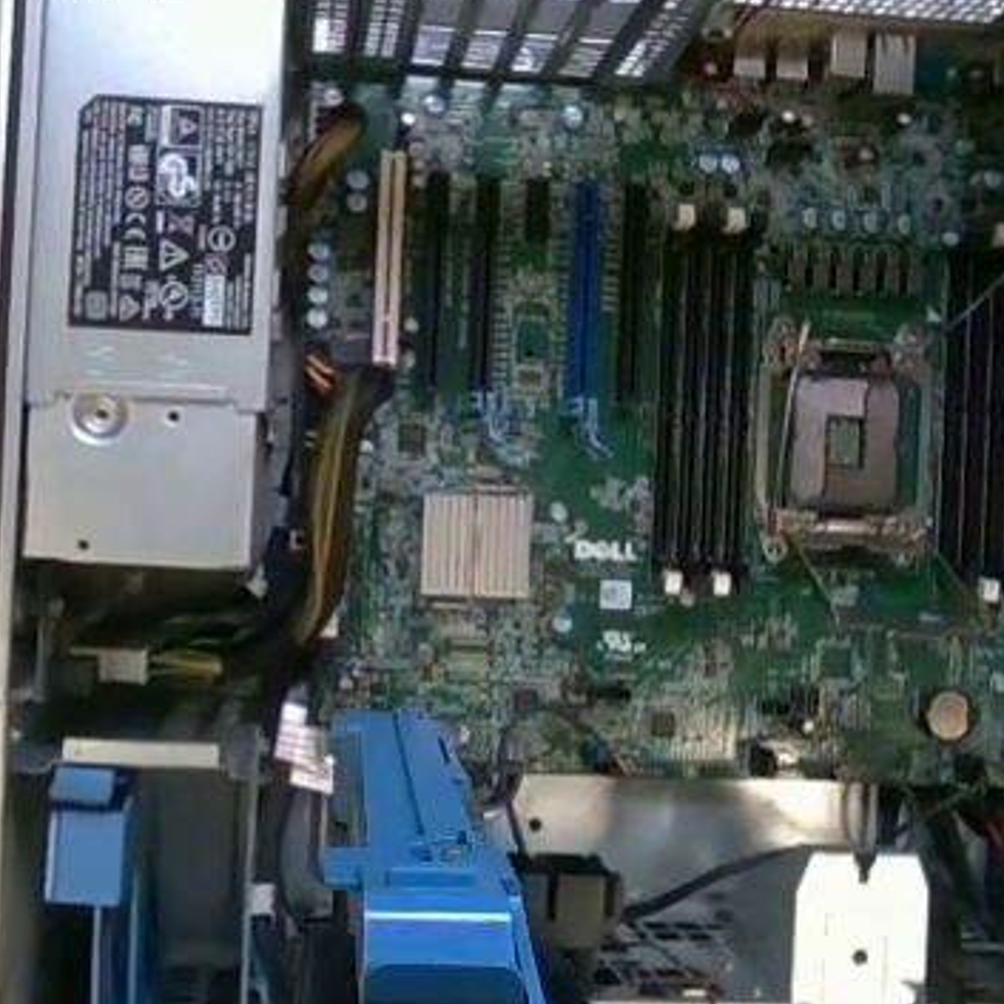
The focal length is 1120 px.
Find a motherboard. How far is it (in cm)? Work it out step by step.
Pixel: (703, 482)
Edge pixels: (668, 772), (685, 84)
Size in pixels = √((685 − 668)² + (772 − 84)²) = 688 px
Real size ≈ 29.0 cm
Distance = focal length × real size ÷ size in pixels = 1120 × 29.0 ÷ 688 = 47.2 cm
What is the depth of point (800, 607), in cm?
47.2
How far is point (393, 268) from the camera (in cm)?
44.9
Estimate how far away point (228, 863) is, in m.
0.474
